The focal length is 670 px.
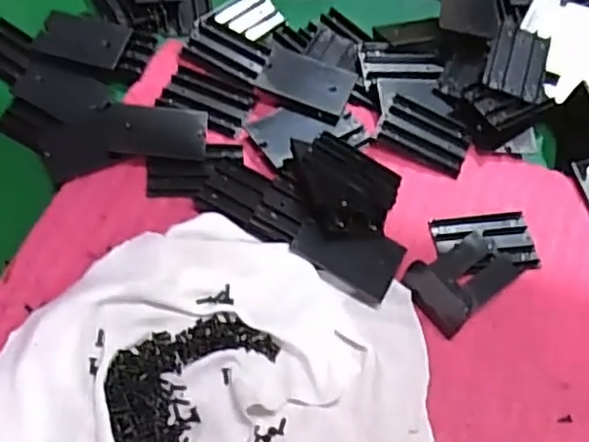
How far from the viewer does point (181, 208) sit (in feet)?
1.204

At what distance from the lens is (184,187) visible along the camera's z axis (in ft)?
1.215

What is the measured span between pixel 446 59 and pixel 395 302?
0.567ft

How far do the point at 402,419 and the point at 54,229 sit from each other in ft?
0.679

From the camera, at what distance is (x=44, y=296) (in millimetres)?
334

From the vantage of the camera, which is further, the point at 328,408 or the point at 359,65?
the point at 359,65

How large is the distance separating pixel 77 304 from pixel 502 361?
218 millimetres

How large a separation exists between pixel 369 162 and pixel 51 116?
0.621ft

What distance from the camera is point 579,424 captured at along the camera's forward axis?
333mm

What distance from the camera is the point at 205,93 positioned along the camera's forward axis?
0.408 m

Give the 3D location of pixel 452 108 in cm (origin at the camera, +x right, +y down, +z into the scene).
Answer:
(9.5, -6.8, 41.5)

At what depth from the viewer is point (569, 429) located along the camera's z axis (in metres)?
0.331

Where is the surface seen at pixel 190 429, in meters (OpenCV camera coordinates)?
(-0.049, 0.099, 0.308)

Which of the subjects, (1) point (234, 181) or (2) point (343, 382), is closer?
(2) point (343, 382)

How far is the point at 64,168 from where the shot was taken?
1.214 feet

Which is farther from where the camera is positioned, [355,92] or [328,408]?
[355,92]

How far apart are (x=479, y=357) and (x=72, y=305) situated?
0.685ft

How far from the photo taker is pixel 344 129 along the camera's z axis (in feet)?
1.320

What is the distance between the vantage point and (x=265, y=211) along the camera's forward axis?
0.354 metres

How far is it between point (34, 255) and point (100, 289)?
0.153 ft

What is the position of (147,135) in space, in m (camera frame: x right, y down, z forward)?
(-0.084, -0.049, 0.376)

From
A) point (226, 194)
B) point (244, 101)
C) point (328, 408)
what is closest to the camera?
point (328, 408)

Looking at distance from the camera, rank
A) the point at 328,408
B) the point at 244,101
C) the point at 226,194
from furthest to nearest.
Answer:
the point at 244,101
the point at 226,194
the point at 328,408
